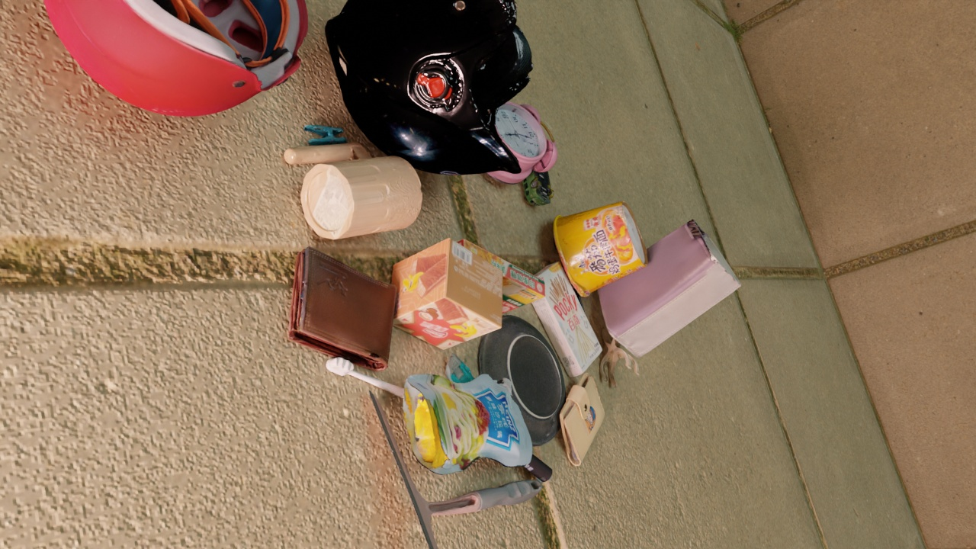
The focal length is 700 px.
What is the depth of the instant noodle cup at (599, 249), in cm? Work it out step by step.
Edge pixels: (557, 216), (589, 294)
Physical span across the line of sight ≈ 13.3 cm
Span in pixels = √((589 − 557)² + (294 − 216)²) = 84 px
Distance from the camera = focal length × physical span / span in pixels = 700 × 13.3 / 84 = 110.8 cm
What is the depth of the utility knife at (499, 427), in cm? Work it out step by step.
Edge pixels: (452, 355), (549, 479)
Physical span across the line of sight ≈ 19.2 cm
Span in pixels = √((549 − 452)² + (479 − 355)²) = 157 px
Distance from the camera = focal length × physical span / span in pixels = 700 × 19.2 / 157 = 85.6 cm
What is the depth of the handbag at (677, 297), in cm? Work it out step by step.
Edge pixels: (606, 330), (719, 250)
Physical span across the line of sight ≈ 21.7 cm
Span in pixels = √((719 − 606)² + (330 − 250)²) = 138 px
Distance from the camera = focal length × physical span / span in pixels = 700 × 21.7 / 138 = 110.1 cm
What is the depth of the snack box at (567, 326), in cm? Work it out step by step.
Edge pixels: (538, 272), (587, 369)
Physical span across the line of sight ≈ 16.2 cm
Span in pixels = √((587 − 538)² + (369 − 272)²) = 109 px
Distance from the camera = focal length × physical span / span in pixels = 700 × 16.2 / 109 = 104.0 cm
